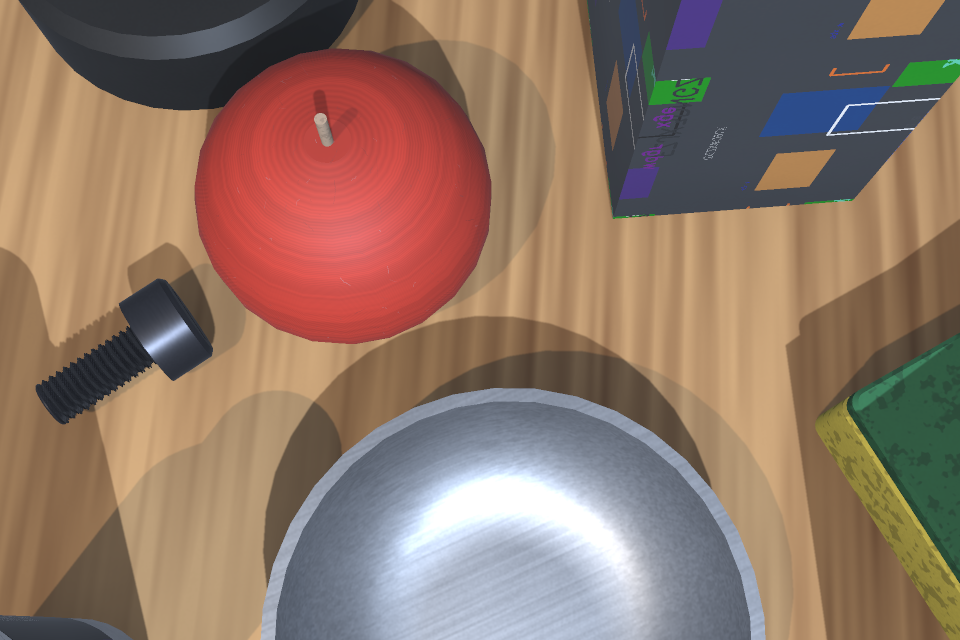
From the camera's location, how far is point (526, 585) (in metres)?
0.26

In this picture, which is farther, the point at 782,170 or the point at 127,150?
the point at 127,150

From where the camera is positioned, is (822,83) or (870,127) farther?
(870,127)

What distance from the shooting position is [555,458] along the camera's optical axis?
10.28 inches

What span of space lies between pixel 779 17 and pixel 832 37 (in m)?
0.01

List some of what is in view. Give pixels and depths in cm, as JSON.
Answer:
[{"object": "bolt", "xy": [129, 353], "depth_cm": 26.5}]

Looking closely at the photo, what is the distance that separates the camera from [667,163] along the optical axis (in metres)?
0.26

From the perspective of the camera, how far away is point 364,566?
0.26 meters

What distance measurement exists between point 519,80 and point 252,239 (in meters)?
0.10

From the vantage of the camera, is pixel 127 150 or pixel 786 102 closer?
pixel 786 102

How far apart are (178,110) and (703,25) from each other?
15.7cm

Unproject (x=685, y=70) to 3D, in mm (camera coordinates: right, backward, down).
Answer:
(39, -214, -48)

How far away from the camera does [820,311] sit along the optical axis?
28.3 centimetres

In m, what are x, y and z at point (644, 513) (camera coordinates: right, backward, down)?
(0.038, -0.258, 0.045)

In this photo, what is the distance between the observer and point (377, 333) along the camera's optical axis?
0.25m

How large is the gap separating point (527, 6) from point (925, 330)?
0.445 ft

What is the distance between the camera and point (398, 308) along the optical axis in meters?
0.24

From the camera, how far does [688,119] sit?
0.771 ft
